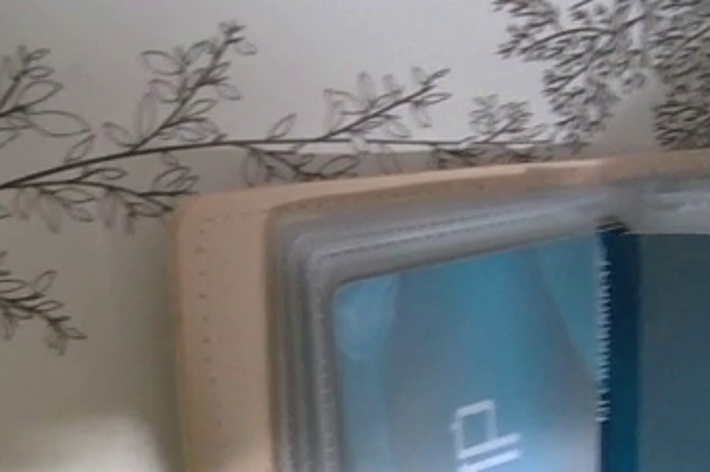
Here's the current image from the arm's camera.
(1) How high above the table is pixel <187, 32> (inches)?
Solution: 0.0 inches
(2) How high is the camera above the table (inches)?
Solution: 4.3 inches
